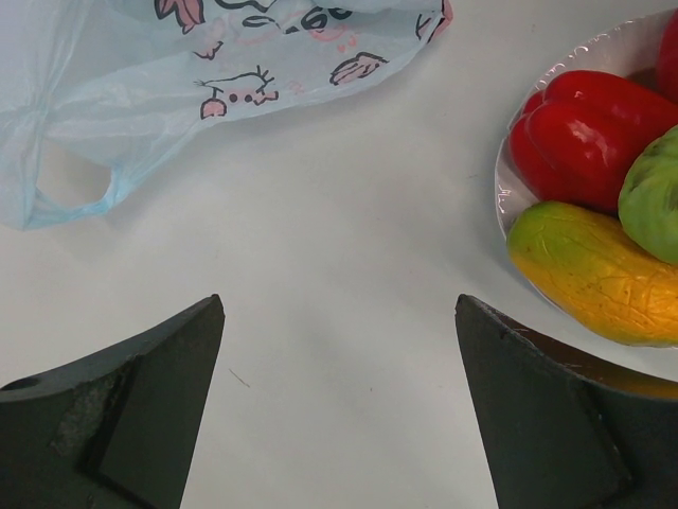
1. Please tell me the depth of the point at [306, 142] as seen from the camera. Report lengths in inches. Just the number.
14.3
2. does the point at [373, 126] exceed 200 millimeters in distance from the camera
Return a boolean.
true
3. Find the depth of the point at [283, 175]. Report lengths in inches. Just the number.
14.6
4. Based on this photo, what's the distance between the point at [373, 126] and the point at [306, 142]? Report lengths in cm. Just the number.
6.1
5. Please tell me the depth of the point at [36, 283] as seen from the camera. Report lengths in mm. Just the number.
457
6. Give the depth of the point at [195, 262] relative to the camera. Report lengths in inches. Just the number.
15.6
